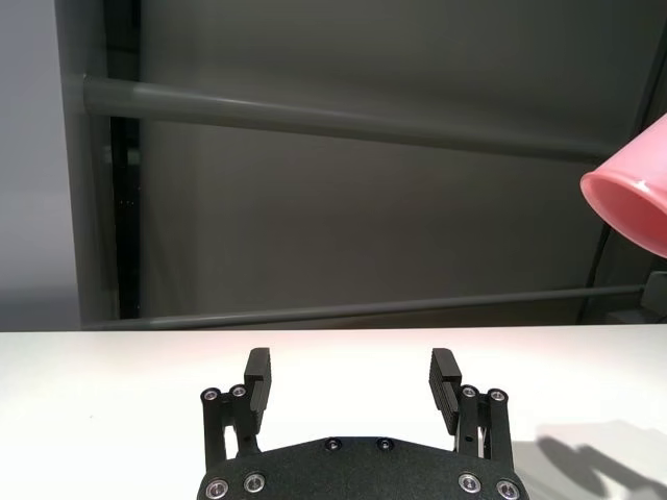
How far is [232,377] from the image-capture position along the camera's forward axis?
36.1 cm

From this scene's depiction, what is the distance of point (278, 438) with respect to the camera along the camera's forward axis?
29.8 cm

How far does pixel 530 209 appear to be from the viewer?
3.664 ft

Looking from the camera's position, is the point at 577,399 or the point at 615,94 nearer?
the point at 577,399

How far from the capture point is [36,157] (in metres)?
0.392

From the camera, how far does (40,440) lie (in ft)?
0.890

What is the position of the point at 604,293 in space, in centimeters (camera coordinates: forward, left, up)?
(107.0, -72.7, -11.6)

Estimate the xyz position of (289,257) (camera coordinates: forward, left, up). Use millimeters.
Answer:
(908, 91, -19)

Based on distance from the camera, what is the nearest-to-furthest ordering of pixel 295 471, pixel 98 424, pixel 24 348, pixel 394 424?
pixel 295 471, pixel 98 424, pixel 394 424, pixel 24 348

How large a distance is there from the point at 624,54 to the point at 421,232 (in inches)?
28.45

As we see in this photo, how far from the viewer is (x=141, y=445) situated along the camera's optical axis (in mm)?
276

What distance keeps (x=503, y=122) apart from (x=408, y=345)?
774 mm

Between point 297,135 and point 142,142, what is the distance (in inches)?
11.64

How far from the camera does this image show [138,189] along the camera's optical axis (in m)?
0.792

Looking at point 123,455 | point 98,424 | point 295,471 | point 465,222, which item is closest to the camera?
point 295,471

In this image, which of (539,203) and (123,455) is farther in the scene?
(539,203)

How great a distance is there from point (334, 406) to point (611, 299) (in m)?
1.239

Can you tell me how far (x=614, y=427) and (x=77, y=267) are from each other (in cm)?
55.2

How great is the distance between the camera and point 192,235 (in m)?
0.823

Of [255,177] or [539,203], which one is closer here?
[255,177]

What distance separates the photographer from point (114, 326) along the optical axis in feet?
2.044

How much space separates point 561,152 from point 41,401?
0.916 metres

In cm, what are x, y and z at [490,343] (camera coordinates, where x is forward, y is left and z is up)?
(47.8, -18.8, -11.0)
